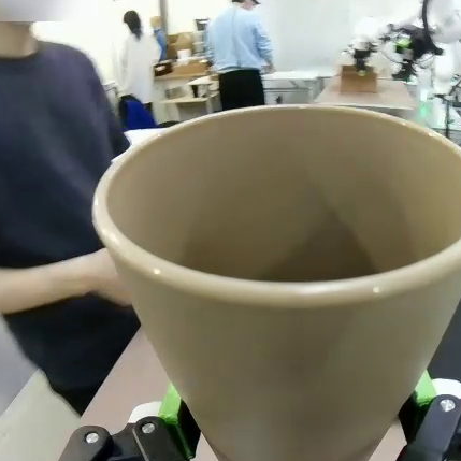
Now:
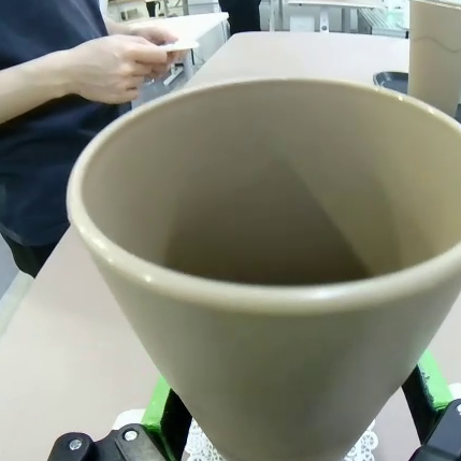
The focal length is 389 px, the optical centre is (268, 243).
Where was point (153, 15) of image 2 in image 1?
[196, 95]
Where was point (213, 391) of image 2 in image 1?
on the gripper
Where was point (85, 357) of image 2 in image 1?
out of view
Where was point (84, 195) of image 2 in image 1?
on the gripper
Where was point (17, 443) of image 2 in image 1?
out of view
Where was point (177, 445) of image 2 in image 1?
on the gripper
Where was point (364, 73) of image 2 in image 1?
hidden
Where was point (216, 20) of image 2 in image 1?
hidden
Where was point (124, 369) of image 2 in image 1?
out of view
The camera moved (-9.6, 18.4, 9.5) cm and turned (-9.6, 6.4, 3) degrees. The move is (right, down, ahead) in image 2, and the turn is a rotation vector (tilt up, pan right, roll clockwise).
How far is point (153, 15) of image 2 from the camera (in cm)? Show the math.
Match in image 1: (196, 95)
Lens distortion: too large to triangulate
Depth by eye ~ 349.1 cm
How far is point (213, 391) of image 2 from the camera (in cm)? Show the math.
Match in image 1: it moves with the camera, so can't triangulate
Depth by eye ~ 6.7 cm
